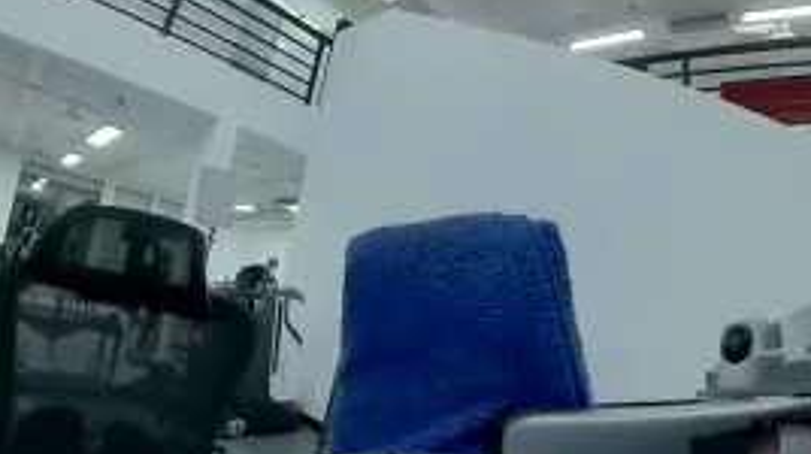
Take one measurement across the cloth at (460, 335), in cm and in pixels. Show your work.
Real span ≈ 8.4 cm
Opposite edges: (340, 335), (579, 335)
Span in pixels = 579 - 340 = 239 px
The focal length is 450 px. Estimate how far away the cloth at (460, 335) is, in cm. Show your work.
Depth = focal length * real span / span in pixels = 450 * 8.4 / 239 = 15.8 cm
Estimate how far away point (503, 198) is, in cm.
274.5
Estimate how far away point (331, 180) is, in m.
3.948
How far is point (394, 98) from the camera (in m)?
3.639
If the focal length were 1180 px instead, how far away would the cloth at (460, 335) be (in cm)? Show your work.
Depth = focal length * real span / span in pixels = 1180 * 8.4 / 239 = 41.5 cm
